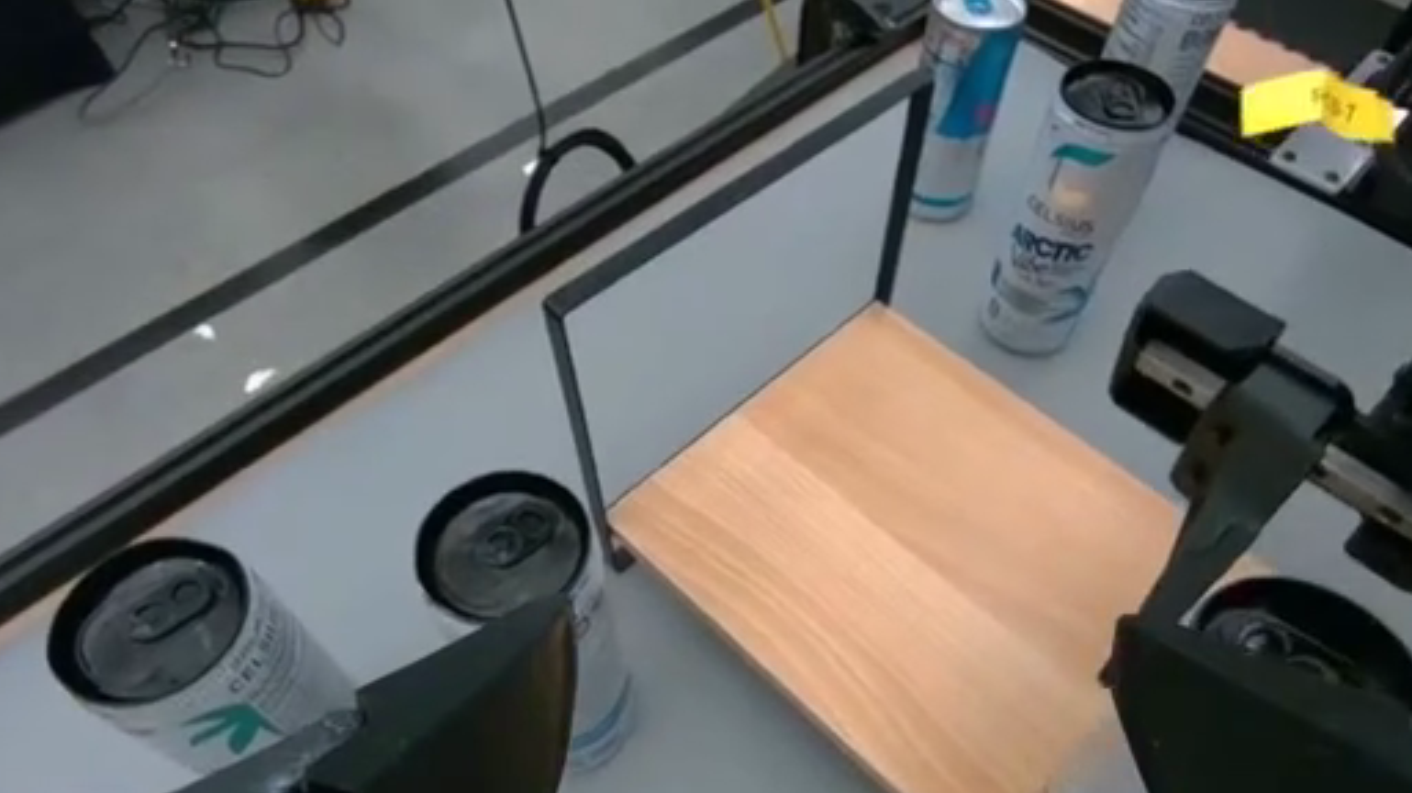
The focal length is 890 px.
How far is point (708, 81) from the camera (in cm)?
208.2
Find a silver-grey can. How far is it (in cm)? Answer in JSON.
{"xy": [1107, 122], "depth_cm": 40.4}
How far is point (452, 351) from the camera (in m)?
0.51
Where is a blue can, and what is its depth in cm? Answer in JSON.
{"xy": [959, 139], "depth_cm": 53.4}
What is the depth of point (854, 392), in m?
0.45
